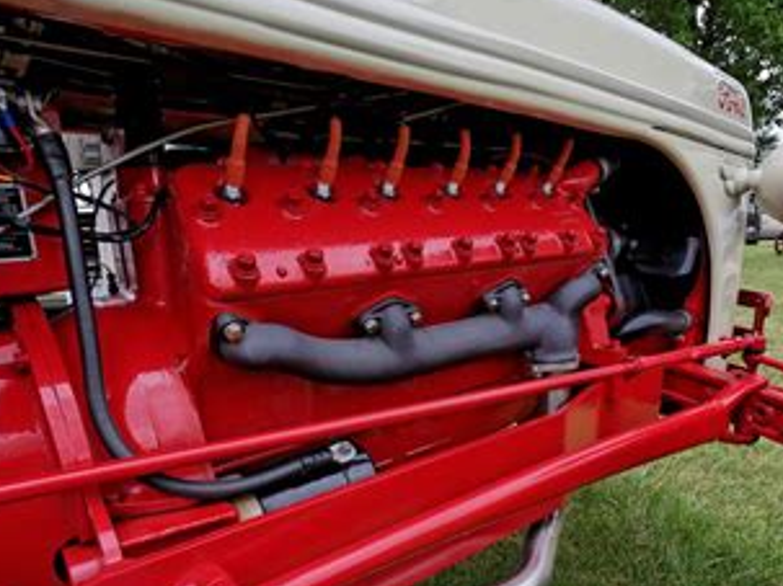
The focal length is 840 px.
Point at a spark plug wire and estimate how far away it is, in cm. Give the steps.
Position in the image: (329, 161)
Edges: (321, 200), (337, 117)
Span in pixels = √((337 − 321)² + (200 − 117)²) = 85 px
Real span ≈ 10.6 cm
Depth = focal length × real span ÷ span in pixels = 840 × 10.6 ÷ 85 = 104.8 cm
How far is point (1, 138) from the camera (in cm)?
90.0
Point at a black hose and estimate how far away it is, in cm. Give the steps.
Position in the image: (96, 365)
Edges: (37, 130), (226, 499)
Span in pixels = √((226 − 37)² + (499 − 130)²) = 415 px
Real span ≈ 43.9 cm
Depth = focal length × real span ÷ span in pixels = 840 × 43.9 ÷ 415 = 88.9 cm
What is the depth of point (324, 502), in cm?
99.7
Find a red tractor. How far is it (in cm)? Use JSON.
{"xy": [311, 344], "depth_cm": 101.2}
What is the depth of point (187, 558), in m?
0.887
